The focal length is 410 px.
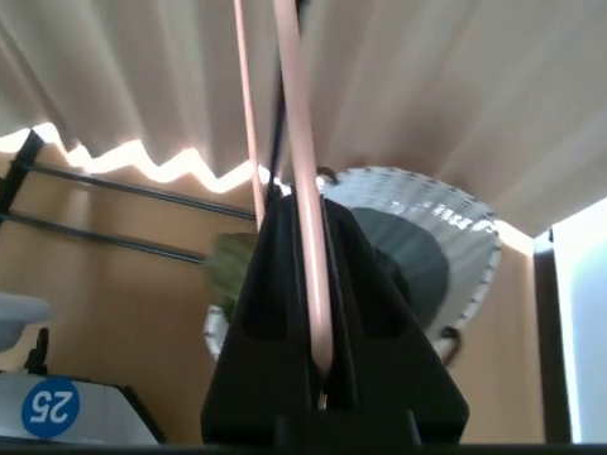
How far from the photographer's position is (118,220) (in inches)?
41.92

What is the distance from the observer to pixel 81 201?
41.96 inches

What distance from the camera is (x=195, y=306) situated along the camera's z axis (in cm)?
102.7

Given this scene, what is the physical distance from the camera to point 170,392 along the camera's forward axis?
953 mm

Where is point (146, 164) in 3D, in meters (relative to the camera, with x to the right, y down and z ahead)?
(-0.446, -0.176, 1.128)

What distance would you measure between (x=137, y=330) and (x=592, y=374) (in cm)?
107.1

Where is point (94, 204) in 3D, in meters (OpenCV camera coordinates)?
(-0.566, -0.063, 1.069)

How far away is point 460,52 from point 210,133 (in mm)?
600

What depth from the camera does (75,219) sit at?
1.049 meters

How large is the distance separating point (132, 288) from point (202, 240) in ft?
0.712

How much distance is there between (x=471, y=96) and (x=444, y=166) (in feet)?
0.748

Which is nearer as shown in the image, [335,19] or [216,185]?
[335,19]

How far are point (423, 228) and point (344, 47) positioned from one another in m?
0.384

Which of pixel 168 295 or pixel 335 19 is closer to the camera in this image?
pixel 335 19

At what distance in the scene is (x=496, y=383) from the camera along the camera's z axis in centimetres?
105.9

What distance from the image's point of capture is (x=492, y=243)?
736mm

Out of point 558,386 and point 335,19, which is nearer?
point 335,19

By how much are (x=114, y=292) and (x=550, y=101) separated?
1.047 m

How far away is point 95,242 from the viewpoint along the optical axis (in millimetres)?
1040

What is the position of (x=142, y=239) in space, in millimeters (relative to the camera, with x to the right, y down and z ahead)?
(-429, 32, 1059)

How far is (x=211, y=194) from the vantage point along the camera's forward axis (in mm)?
1126
